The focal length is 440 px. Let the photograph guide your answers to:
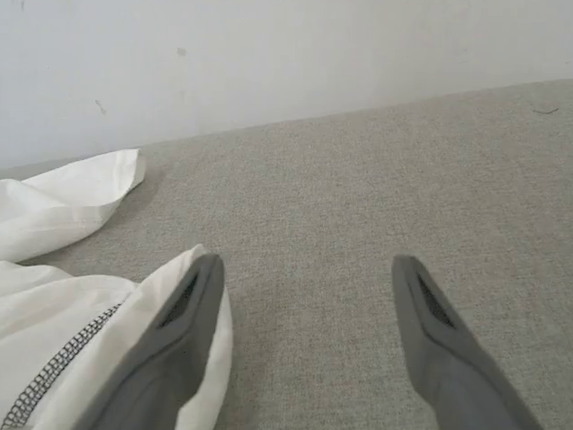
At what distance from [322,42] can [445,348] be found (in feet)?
1.51

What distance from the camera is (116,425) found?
0.07m

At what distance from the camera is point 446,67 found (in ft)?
1.63

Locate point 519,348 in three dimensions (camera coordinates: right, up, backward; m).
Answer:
(0.100, -0.058, -0.186)

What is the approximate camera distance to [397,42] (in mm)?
481

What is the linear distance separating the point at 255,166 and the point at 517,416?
0.29 m

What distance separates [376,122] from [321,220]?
144mm

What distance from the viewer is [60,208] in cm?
29.9

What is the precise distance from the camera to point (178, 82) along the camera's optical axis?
0.53m

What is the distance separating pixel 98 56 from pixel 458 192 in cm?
43.6

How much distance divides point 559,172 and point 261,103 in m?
0.35

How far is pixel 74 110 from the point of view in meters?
0.56

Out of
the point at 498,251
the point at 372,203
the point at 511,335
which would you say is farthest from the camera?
the point at 372,203

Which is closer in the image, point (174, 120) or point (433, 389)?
point (433, 389)

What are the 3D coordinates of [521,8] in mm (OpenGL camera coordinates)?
(247, 218, -449)

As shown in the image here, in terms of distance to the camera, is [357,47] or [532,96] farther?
[357,47]

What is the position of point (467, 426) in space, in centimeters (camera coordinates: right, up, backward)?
(2.8, -3.3, -6.7)

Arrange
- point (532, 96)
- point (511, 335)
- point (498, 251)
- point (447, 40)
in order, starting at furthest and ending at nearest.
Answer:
point (447, 40) → point (532, 96) → point (498, 251) → point (511, 335)

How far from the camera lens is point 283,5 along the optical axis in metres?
0.46

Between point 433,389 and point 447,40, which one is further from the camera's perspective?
point 447,40

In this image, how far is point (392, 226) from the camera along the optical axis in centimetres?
25.8

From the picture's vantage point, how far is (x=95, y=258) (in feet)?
0.94

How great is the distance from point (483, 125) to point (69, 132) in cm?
50.0
